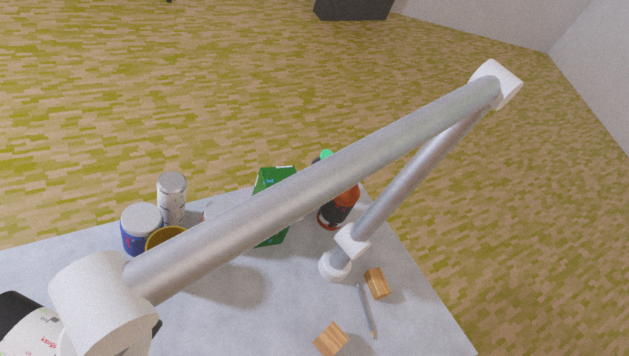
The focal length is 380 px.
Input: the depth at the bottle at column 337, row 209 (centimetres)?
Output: 85.3
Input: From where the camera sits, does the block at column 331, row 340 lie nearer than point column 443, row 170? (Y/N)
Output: Y.
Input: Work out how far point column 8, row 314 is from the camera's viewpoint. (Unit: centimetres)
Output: 40.2
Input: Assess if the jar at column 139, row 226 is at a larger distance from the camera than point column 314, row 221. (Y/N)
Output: N.
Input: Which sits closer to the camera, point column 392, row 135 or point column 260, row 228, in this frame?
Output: point column 260, row 228
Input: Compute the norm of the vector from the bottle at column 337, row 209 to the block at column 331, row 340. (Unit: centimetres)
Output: 27.3
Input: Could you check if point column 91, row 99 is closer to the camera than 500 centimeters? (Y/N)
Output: Y.
